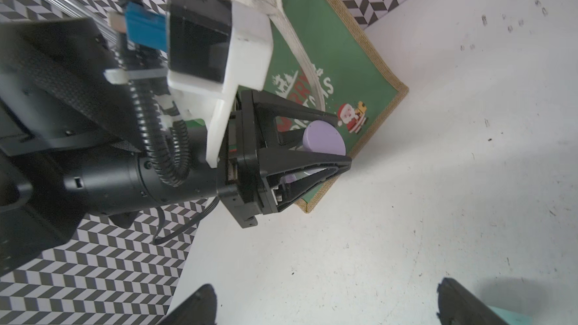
How far away is the lilac-capped hourglass at (324,137) from the hand's fingertips (mm)? Leave out the unit.
131

